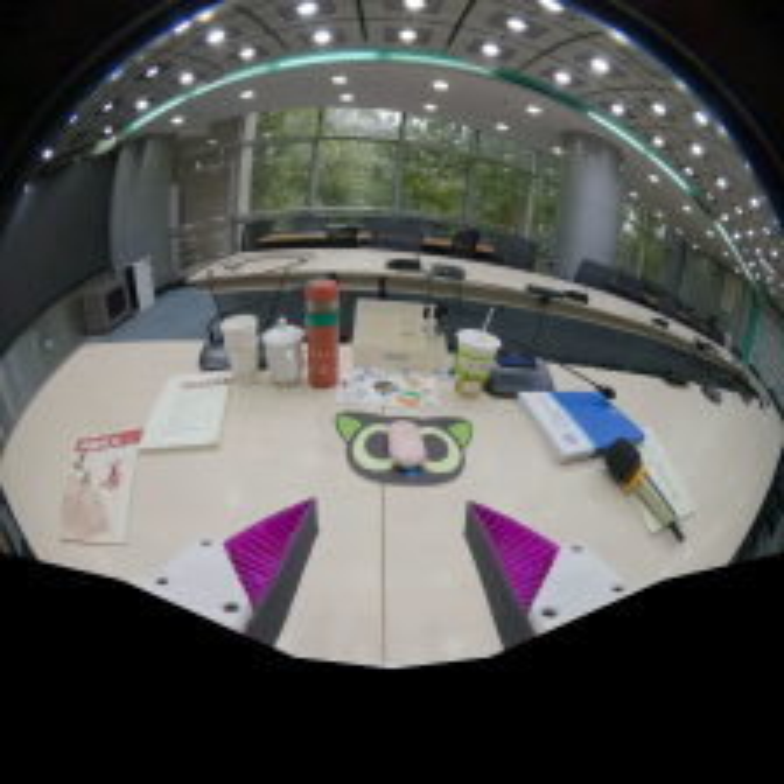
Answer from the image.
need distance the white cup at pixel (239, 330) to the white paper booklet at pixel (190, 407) ~18.8 cm.
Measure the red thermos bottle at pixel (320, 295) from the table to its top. ~21.7 cm.
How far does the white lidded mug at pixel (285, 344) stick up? ~12.1 cm.
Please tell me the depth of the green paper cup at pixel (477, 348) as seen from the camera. ~57.3 cm.
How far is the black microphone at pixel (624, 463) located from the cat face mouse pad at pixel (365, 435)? ~48.3 cm.
